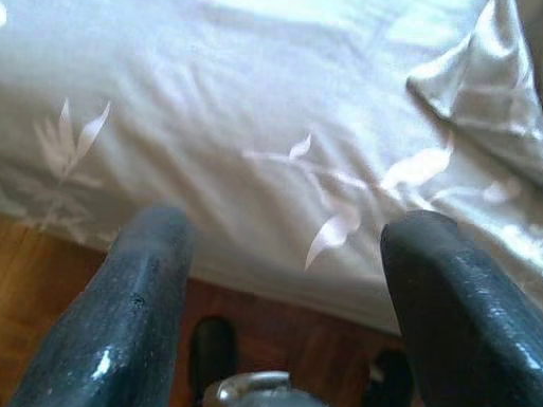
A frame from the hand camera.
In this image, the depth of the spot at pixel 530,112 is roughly 28.2 centimetres.
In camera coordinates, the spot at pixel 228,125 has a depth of 28.5 centimetres.
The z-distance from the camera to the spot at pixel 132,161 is 28.7 centimetres.
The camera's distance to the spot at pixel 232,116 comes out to 28.6 centimetres.
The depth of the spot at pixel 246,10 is 29.9 centimetres.
